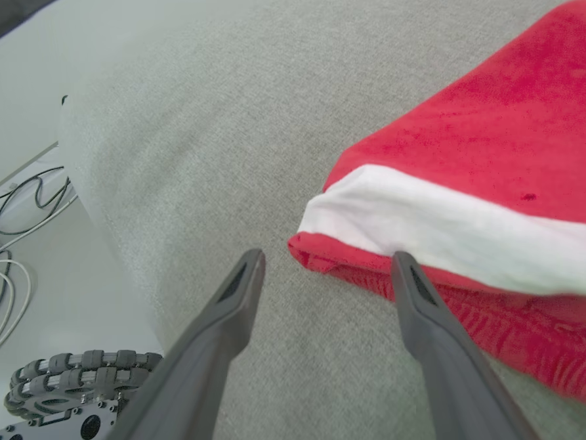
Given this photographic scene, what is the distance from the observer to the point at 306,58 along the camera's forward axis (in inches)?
8.30

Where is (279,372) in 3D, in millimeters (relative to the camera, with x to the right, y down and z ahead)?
(-5, 58, 125)

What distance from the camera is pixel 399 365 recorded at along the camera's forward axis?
0.11 metres

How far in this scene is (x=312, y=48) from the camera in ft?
0.70

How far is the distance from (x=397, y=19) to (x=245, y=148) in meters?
0.13

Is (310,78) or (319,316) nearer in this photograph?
(319,316)

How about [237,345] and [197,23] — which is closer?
[237,345]

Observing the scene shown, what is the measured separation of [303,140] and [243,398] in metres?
0.12

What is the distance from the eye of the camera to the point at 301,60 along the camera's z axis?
0.21 metres

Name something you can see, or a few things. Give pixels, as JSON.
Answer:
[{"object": "garment", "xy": [569, 141]}]

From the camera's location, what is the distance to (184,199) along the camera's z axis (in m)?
0.19

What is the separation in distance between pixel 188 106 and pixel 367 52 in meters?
0.13

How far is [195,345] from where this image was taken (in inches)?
2.92

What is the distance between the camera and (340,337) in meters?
0.12

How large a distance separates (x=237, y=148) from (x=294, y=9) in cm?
14.6

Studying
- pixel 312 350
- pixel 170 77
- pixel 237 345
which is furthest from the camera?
pixel 170 77

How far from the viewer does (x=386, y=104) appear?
16.6 centimetres

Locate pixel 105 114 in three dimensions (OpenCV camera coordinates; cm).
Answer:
(-14.8, -8.3, 27.0)
